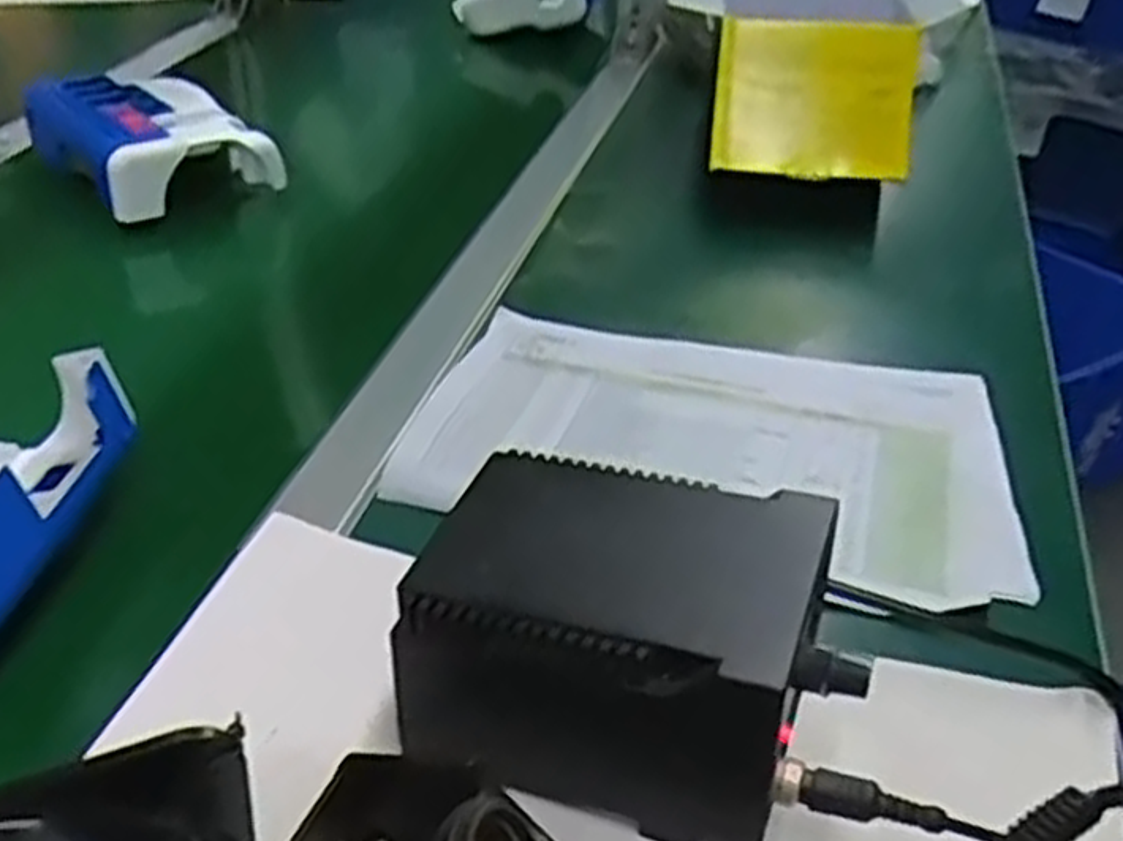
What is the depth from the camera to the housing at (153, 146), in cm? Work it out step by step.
Opposite edges: (40, 157), (264, 134)
Actual size across the line of sight: about 17.4 cm
Apparent size = sqrt((264 - 40)^2 + (157 - 134)^2) = 225 px
Focal length: about 1130 px
Depth = focal length * actual size / apparent size = 1130 * 17.4 / 225 = 87.4 cm
